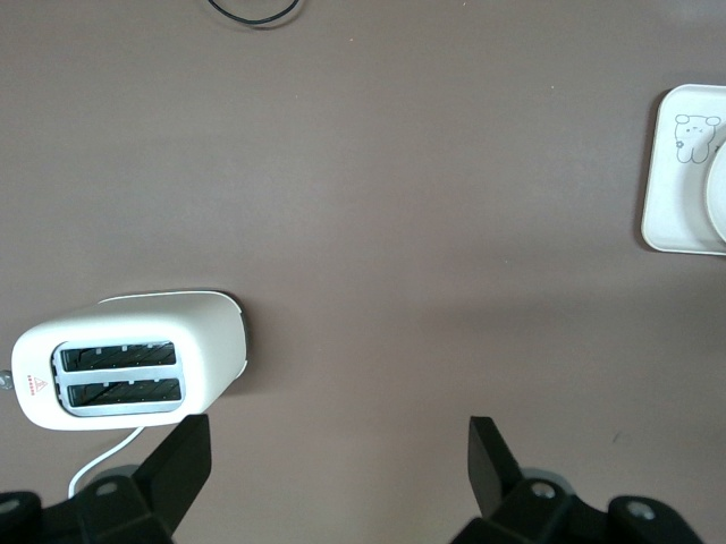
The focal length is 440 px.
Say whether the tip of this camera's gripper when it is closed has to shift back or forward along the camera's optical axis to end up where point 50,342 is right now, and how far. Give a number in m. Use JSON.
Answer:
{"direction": "forward", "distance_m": 0.303}

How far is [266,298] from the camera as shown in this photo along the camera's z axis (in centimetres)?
63.0

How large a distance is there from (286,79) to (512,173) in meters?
0.333

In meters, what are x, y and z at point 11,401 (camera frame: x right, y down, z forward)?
(-0.531, 0.187, 0.653)

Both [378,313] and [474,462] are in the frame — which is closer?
[474,462]

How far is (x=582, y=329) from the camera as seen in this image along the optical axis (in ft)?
2.060

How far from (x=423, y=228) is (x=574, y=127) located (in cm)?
24.5

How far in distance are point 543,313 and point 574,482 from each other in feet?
0.875

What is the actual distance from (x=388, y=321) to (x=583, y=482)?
15.19 inches

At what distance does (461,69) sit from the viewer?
23.07 inches

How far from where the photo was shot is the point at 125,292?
632 millimetres

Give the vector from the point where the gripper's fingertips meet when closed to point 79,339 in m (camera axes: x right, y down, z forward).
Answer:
(-0.300, 0.006, 0.308)

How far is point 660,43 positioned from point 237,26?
1.847 ft

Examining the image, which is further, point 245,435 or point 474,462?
point 245,435

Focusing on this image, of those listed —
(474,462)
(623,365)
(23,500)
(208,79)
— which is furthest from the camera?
(623,365)

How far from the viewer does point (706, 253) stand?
60.7 cm

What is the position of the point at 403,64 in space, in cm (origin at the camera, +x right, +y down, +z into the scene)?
(4.9, -28.5, 58.6)

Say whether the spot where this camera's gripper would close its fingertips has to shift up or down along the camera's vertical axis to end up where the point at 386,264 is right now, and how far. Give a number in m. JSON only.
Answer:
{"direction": "up", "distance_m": 0.080}

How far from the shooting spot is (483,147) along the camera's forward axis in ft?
1.964

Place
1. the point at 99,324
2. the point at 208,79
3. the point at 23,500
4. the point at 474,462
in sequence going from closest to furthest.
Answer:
the point at 23,500 < the point at 474,462 < the point at 99,324 < the point at 208,79

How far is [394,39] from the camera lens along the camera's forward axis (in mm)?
582

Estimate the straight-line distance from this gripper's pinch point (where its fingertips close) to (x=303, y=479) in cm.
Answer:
56.4

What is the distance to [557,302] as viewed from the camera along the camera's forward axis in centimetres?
62.4

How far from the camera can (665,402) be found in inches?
25.17

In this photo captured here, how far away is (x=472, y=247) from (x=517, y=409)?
0.250 metres

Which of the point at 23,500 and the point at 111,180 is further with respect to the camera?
the point at 111,180

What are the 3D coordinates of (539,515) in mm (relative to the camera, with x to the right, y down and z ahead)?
(38, 53, 96)
